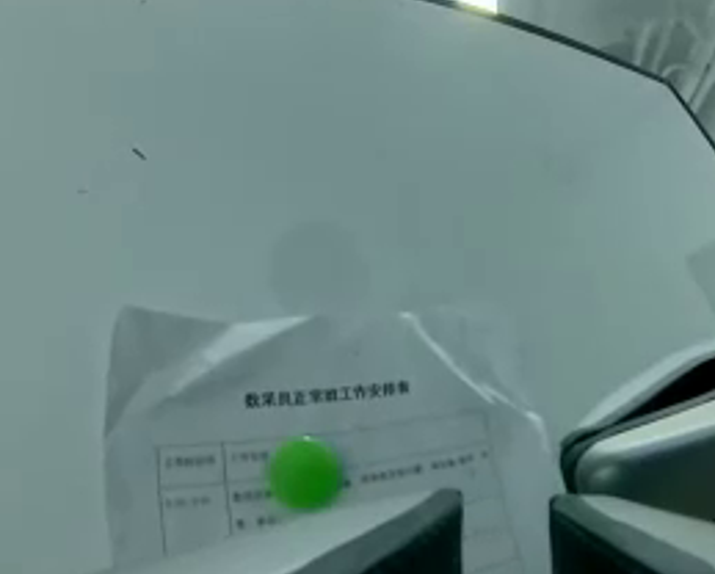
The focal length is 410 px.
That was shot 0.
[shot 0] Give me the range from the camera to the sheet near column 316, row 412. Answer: 19.4 cm.
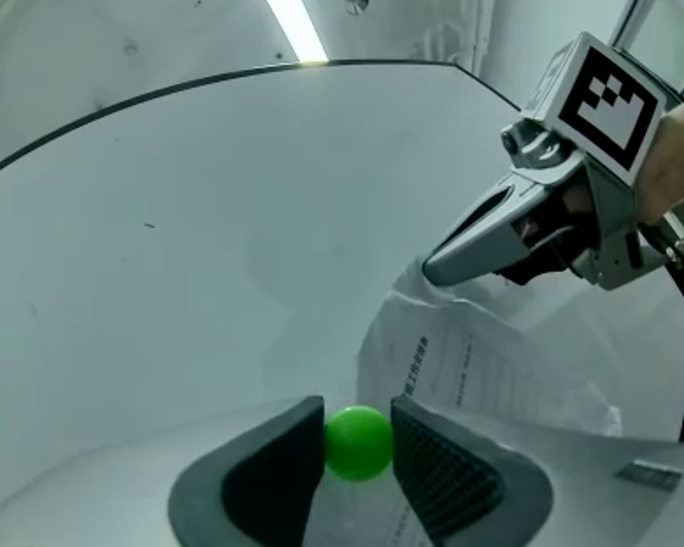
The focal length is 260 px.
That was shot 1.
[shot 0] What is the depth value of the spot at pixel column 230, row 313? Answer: 20.8 cm.
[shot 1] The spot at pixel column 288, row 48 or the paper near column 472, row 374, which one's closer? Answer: The paper near column 472, row 374.
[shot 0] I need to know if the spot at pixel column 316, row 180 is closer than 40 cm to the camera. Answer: Yes.
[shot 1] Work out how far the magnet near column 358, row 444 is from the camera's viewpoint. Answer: 9.8 cm.
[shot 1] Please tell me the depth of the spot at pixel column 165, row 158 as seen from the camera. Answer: 25.1 cm.
